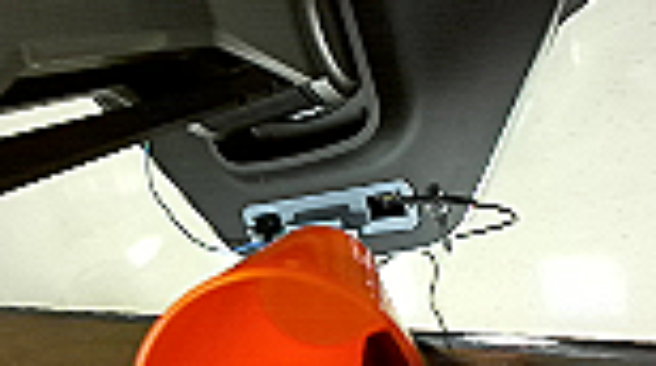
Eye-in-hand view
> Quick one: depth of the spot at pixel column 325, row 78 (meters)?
0.323 m
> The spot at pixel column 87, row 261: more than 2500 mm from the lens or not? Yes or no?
no
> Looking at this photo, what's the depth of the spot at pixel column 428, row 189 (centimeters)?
38.5 cm
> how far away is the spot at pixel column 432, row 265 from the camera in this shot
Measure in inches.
31.4 in
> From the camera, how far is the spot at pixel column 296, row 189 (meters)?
0.453 m
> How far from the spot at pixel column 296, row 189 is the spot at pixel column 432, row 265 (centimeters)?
46.0 cm
